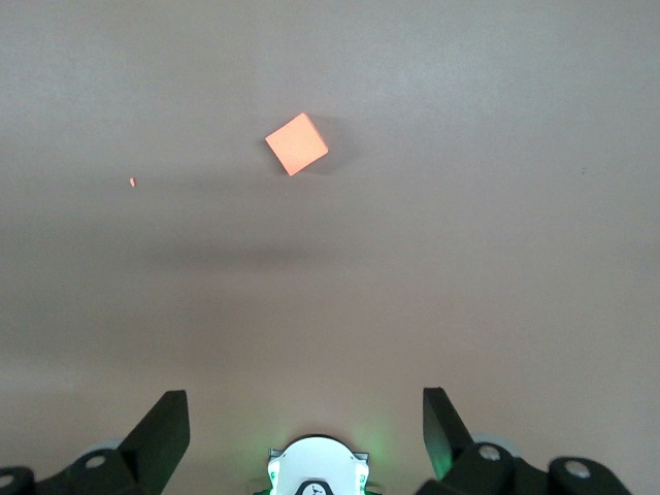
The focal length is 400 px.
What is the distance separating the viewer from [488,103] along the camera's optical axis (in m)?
0.556

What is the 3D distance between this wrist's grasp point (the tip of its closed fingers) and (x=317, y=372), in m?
0.556

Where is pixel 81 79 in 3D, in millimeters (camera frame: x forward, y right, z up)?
(564, -358, 242)

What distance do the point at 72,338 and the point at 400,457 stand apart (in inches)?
24.87

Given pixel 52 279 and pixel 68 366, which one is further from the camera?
pixel 68 366

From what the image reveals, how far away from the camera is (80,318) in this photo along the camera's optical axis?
2.232ft

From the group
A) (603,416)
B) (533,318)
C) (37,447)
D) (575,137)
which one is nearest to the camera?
(575,137)

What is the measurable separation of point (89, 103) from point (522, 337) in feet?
2.512

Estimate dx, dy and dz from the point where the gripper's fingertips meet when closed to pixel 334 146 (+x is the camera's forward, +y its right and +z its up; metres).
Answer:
(0.418, 0.014, 0.209)

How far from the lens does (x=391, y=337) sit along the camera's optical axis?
0.671 meters

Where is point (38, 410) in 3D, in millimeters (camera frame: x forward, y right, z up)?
(742, -552, -304)

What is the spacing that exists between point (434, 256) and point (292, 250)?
22.3 cm

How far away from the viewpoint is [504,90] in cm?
55.0

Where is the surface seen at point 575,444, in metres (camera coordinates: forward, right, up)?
(0.724, 0.446, -0.359)

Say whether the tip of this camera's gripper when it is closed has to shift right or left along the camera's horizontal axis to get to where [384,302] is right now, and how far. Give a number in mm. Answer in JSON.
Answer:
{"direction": "right", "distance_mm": 95}

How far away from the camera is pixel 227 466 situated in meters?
0.768

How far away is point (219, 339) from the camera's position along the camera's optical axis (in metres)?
0.683

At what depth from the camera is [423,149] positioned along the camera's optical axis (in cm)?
57.8

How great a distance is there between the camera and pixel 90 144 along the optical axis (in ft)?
1.942

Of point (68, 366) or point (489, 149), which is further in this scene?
point (68, 366)

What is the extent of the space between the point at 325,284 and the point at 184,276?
23.1 centimetres

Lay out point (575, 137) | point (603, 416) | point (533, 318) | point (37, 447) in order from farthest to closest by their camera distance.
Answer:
point (37, 447), point (603, 416), point (533, 318), point (575, 137)

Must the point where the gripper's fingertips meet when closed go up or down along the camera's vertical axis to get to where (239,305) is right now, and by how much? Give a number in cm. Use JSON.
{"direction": "down", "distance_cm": 3.4}

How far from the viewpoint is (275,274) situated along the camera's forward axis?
0.644 meters

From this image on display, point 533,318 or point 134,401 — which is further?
point 134,401

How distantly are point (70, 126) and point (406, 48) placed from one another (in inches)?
19.63

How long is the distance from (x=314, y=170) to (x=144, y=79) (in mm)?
271
